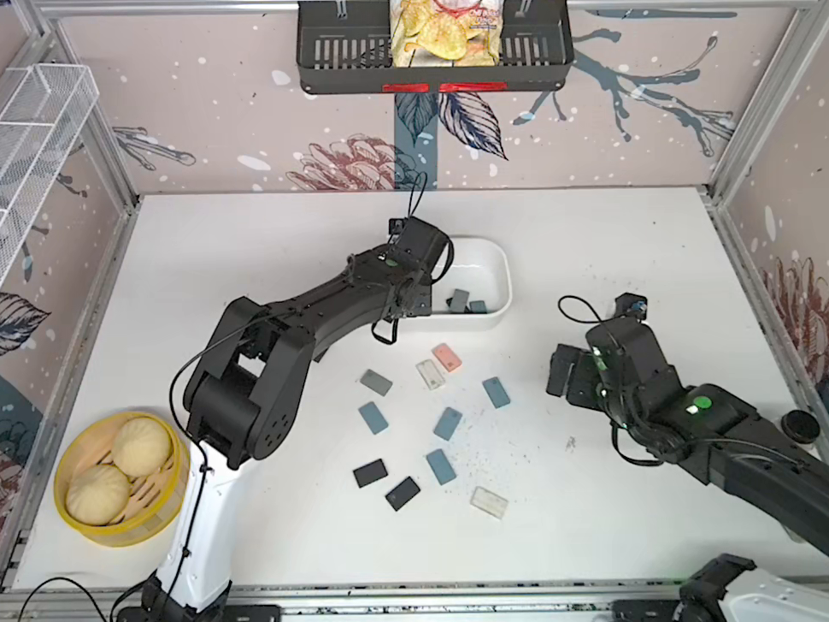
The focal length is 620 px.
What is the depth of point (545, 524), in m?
0.84
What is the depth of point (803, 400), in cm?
99.2
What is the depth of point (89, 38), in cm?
102.3
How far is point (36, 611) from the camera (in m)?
0.78
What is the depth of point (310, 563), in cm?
81.2
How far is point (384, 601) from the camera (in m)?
0.78
